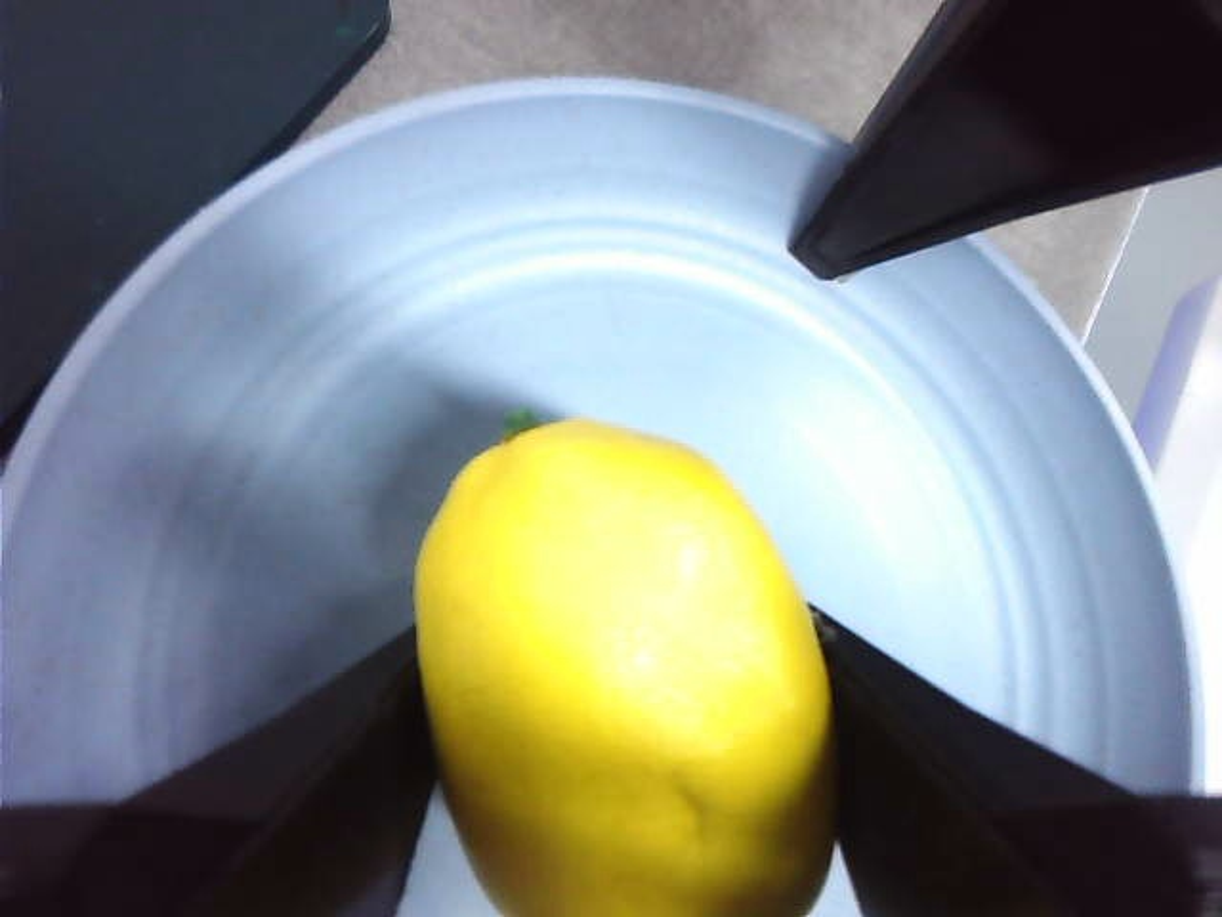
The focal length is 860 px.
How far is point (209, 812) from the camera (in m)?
0.07
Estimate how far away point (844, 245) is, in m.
0.19
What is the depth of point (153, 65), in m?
0.27
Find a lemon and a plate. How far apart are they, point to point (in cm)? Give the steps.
Lemon: at (621, 669), depth ≈ 9.1 cm
Plate: at (764, 344), depth ≈ 21.1 cm
Difference across the image ≈ 6.1 cm
Depth difference = 21.1 - 9.1 = 12.0 cm
Total distance = √(difference across the image² + depth difference²) = √(6.1² + 12.0²) = 13.5 cm
